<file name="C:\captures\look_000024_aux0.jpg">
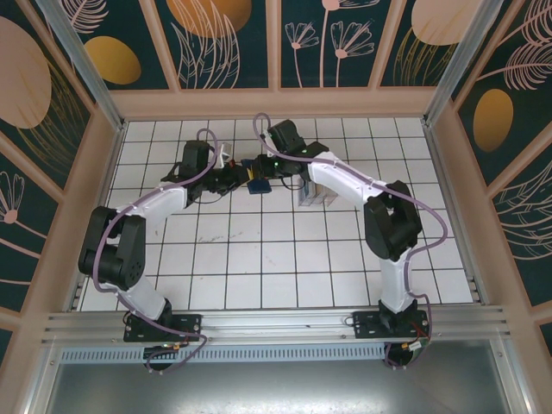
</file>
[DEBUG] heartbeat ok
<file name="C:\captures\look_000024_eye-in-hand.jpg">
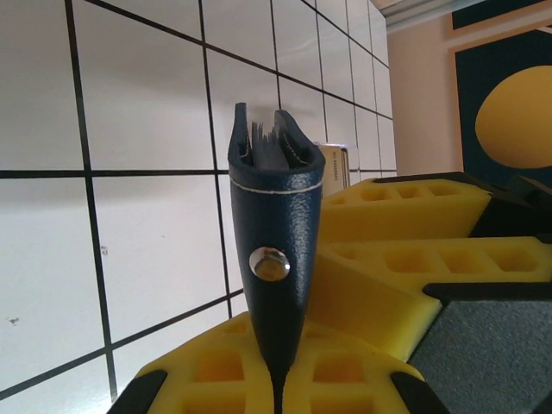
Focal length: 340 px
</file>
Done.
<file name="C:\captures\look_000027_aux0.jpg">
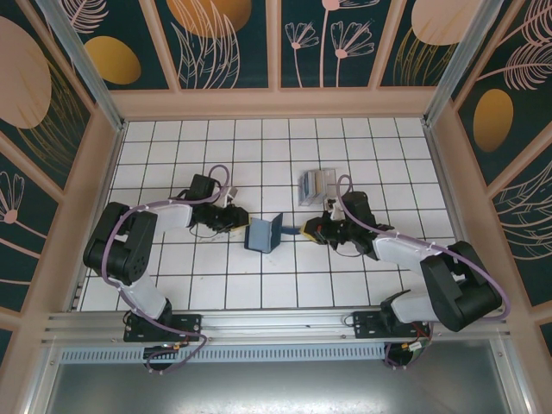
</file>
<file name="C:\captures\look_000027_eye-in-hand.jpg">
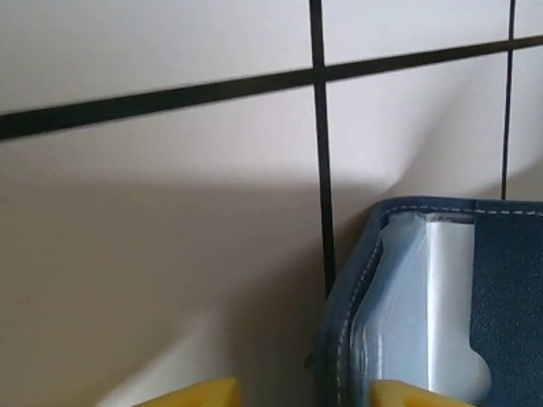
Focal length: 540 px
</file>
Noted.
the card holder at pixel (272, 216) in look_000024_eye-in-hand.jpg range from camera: 5.4 centimeters
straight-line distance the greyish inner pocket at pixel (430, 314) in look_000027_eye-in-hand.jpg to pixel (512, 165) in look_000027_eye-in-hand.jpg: 8.8 centimeters
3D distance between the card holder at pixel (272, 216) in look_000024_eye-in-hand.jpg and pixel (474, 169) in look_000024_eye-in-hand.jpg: 72.2 centimeters
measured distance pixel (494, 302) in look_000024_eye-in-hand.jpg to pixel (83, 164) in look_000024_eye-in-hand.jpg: 19.6 centimeters
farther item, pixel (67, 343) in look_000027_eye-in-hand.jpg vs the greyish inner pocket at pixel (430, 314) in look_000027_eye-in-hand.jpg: The greyish inner pocket at pixel (430, 314) in look_000027_eye-in-hand.jpg
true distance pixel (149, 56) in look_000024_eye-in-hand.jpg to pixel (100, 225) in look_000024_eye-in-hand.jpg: 11.6 centimeters
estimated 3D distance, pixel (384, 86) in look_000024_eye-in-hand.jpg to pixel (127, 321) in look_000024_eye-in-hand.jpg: 60.1 centimeters
